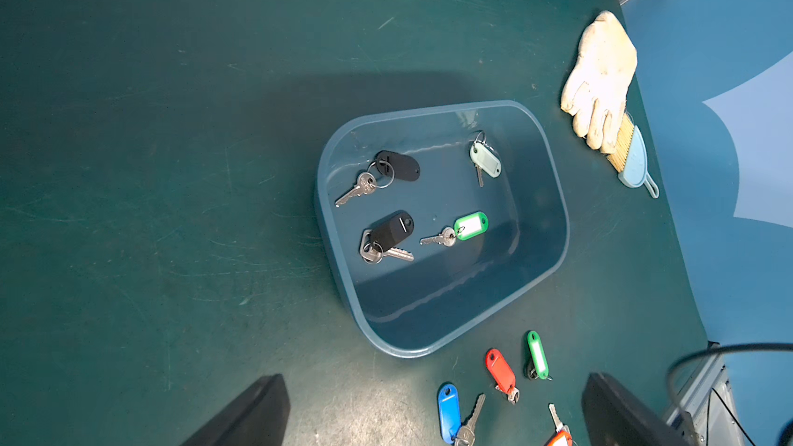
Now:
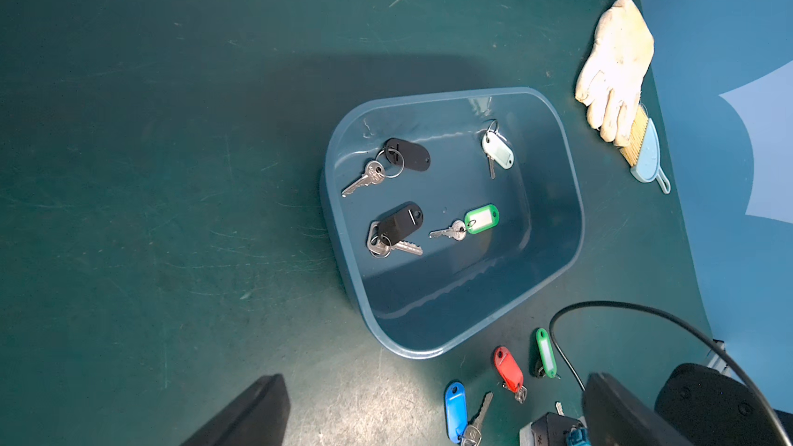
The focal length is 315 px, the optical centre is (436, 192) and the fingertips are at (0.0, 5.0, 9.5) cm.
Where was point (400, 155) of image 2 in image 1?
[390, 166]
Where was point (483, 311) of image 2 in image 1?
[473, 312]
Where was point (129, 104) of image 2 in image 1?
[137, 125]
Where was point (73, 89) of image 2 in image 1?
[86, 113]
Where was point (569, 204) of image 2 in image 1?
[555, 210]
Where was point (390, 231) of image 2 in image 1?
[383, 238]
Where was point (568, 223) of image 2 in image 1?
[555, 228]
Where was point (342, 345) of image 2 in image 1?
[337, 348]
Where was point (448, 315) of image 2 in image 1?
[438, 317]
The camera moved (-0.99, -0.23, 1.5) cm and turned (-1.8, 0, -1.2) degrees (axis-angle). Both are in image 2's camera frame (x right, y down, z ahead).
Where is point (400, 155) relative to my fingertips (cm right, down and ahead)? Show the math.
Match in image 1: (390, 166)
Lens distortion: small
Without the rotation = (390, 166) rotated by (1.8, 0, 1.2) degrees = (391, 155)
Shift in x = 391 − 400 = -9 px, too small to triangulate
Depth by eye ≈ 27.7 cm
Right of the camera ≈ -3.2 cm
Down from the camera ≈ -3.1 cm
Offset = (right, down, depth) − fingertips = (-3.2, -3.1, 27.7) − (0.0, 5.0, 9.5) = (-3.2, -8.1, 18.2) cm
Between the fingers? no
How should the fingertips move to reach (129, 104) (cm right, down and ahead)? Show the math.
Match in image 1: (137, 125)
Lens distortion: small
Without the rotation = (137, 125) rotated by (1.8, 0, 1.2) degrees = (136, 108)
Shift in x = 136 − 129 = 7 px, too small to triangulate
Depth by eye ≈ 18.7 cm
Right of the camera ≈ -18.3 cm
Down from the camera ≈ -5.0 cm
Offset = (right, down, depth) − fingertips = (-18.3, -5.0, 18.7) − (0.0, 5.0, 9.5) = (-18.3, -10.0, 9.2) cm
Between the fingers? no
